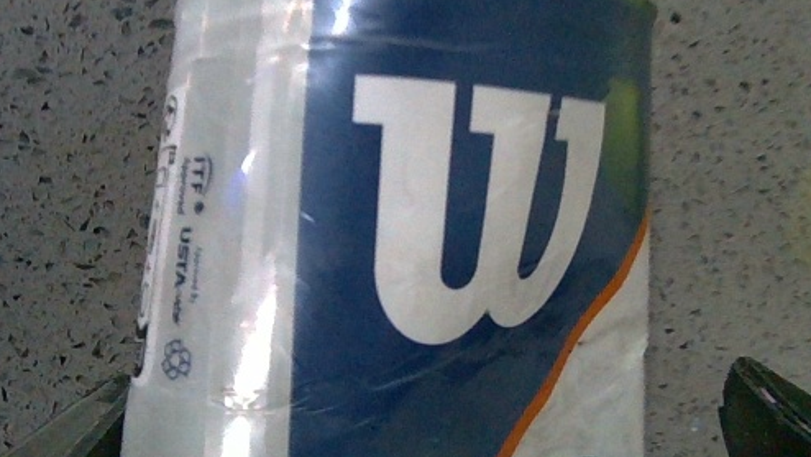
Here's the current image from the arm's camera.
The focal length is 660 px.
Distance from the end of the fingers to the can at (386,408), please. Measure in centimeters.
3.2 centimeters
